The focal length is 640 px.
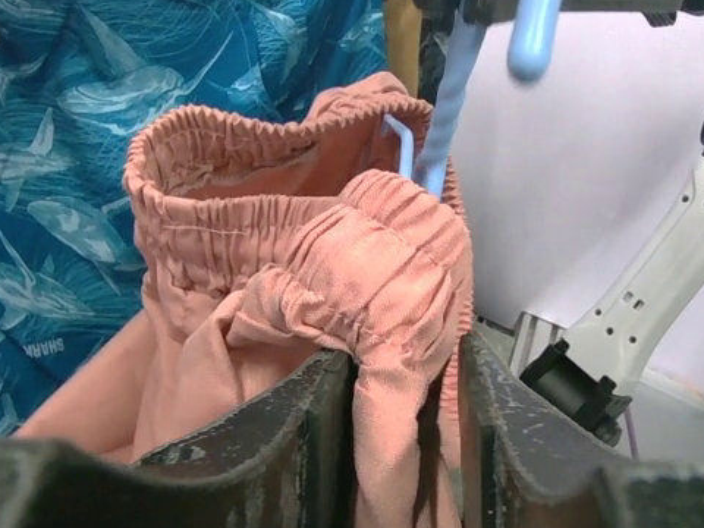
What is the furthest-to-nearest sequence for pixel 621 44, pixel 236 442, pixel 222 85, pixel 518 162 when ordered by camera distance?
pixel 518 162 > pixel 621 44 > pixel 222 85 > pixel 236 442

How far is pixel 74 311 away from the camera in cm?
45.8

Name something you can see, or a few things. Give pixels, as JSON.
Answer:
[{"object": "gathered waistband", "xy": [302, 204]}, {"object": "light-blue wire hanger", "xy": [452, 101]}]

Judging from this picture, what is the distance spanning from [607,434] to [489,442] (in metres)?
0.44

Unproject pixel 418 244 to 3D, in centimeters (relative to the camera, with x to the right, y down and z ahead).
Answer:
(1.4, -0.4, 13.4)

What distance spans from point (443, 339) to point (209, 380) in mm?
56

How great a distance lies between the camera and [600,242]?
29.21 inches

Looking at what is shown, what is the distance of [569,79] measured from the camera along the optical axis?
0.68 metres

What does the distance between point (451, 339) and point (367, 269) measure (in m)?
0.02

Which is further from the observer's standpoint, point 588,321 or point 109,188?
point 588,321

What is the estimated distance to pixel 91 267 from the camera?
0.47m

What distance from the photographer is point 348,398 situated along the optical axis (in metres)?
0.13

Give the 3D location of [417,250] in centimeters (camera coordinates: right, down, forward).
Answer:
(1.4, -0.3, 13.3)

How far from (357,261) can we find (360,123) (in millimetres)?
59

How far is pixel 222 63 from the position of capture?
40.6cm

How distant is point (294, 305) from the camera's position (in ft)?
0.44

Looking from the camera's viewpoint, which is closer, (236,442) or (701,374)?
(236,442)

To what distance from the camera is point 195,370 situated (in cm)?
15.4
